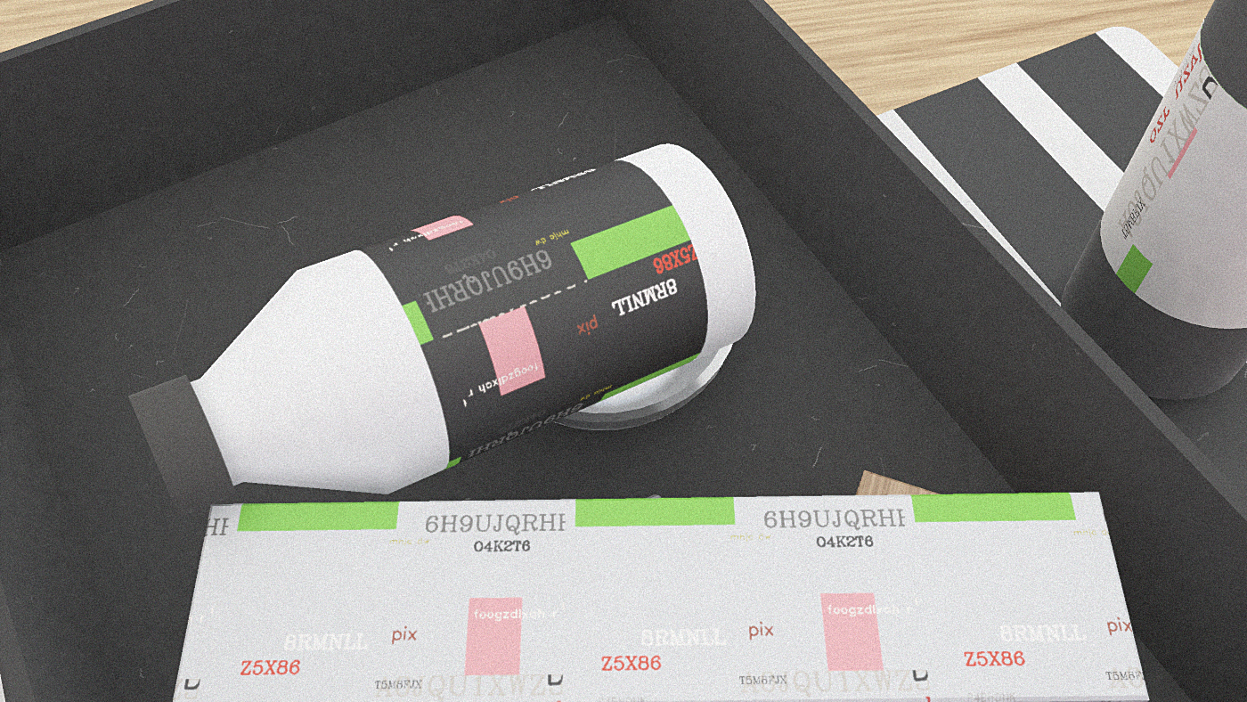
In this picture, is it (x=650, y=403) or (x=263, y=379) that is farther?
(x=650, y=403)

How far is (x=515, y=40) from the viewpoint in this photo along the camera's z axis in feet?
1.480

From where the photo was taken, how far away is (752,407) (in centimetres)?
36.4

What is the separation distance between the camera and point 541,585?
0.253 metres

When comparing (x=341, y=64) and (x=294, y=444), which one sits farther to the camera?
(x=341, y=64)

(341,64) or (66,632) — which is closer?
(66,632)

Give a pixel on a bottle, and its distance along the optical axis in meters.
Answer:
[462,335], 0.262 meters

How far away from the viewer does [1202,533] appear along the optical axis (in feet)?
0.913

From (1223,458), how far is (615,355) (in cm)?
20.4

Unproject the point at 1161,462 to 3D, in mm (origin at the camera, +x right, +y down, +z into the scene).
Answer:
(131, 27, 281)

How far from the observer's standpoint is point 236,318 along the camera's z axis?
38.5cm

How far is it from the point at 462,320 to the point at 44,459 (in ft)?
0.564

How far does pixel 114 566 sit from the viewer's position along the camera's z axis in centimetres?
33.6

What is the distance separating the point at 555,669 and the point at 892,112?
0.277 meters

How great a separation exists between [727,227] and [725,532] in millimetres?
78

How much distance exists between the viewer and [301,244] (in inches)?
15.84

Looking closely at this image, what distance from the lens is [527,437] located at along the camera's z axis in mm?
359

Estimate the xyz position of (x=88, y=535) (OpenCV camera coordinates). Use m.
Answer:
(-0.159, 0.055, 0.342)
